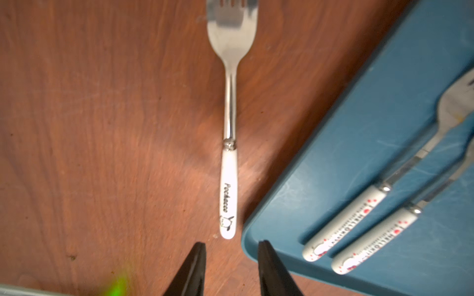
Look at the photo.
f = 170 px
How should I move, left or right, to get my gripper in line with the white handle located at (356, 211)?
right
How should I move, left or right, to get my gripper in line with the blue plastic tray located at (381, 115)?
right
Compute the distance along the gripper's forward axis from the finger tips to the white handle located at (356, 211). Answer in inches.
1.0
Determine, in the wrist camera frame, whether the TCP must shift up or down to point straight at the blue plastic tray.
up
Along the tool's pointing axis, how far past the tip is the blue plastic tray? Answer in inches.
1.3
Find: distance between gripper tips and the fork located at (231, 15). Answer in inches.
4.3
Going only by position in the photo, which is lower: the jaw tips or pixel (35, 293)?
pixel (35, 293)
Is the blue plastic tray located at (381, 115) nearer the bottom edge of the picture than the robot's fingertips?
no
